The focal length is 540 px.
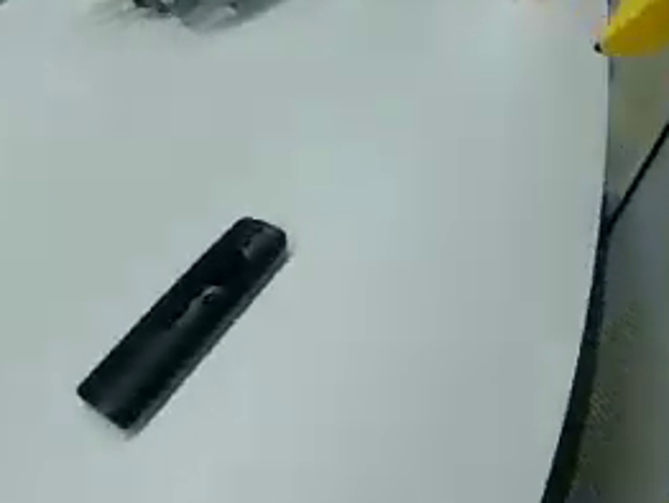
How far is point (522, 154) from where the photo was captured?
39.3 cm

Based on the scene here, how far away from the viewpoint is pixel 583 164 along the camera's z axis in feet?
1.25

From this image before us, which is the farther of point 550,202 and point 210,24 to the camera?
point 210,24

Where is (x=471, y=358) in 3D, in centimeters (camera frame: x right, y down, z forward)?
(7.1, 5.5, 26.8)

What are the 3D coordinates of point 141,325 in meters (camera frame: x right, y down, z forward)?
(-0.104, 0.040, 0.278)

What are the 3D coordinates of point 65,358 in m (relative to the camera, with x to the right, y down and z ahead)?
(-0.153, 0.062, 0.277)

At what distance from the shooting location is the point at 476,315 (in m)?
0.29

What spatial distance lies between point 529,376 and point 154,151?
32.8 centimetres

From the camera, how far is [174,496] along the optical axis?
0.22m

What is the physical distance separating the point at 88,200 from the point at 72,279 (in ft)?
0.28

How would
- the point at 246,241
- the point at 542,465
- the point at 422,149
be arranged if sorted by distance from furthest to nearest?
the point at 422,149 > the point at 246,241 > the point at 542,465

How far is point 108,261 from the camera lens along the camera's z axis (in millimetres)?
332

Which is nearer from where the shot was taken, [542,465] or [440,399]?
[542,465]

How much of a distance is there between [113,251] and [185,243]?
0.05m

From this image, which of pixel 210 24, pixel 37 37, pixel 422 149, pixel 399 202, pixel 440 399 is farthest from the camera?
pixel 37 37

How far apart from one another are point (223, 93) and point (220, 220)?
0.601 ft

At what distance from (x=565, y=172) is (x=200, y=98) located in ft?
1.07

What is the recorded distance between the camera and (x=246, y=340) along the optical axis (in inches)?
11.16

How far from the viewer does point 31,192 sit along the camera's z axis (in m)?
0.40

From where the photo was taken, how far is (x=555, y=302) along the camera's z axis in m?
0.29

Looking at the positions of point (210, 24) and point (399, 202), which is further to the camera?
point (210, 24)

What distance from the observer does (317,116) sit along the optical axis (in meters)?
0.44

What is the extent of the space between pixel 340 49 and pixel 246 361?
38.0cm
